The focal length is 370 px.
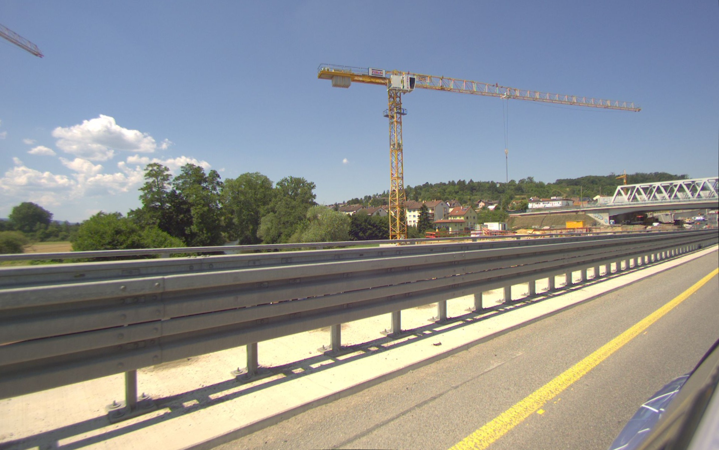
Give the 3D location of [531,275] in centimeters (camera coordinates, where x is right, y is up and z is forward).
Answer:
(322, -95, 675)

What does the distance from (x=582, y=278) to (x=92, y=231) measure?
37909 mm

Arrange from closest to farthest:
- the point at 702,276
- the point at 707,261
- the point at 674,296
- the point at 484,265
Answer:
the point at 484,265 → the point at 674,296 → the point at 702,276 → the point at 707,261

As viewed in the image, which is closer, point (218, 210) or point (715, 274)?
point (715, 274)

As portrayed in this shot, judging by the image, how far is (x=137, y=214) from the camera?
64774 millimetres

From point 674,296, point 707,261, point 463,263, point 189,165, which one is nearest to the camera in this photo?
point 463,263

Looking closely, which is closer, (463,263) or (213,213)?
(463,263)

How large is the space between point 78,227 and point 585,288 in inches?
1556

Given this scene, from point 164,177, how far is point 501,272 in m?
69.2

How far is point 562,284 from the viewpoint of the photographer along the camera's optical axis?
8.56 m

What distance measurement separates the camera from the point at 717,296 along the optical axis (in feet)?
24.8

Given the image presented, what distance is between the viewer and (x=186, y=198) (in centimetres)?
6750

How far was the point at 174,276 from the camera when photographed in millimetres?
31067

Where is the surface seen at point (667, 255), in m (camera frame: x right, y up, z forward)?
(12.84, -1.40, 15.26)

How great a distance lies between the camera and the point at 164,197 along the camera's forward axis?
6690 cm

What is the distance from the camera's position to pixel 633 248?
36.7 ft

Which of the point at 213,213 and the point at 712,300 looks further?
the point at 213,213

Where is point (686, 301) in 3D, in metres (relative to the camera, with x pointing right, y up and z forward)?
(6.37, -1.48, 7.14)

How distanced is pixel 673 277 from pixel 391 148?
2124 inches

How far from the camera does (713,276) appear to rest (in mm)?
10353

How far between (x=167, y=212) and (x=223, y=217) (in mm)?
9875

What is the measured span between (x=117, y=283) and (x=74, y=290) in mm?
2672

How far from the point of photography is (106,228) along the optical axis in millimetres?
33091
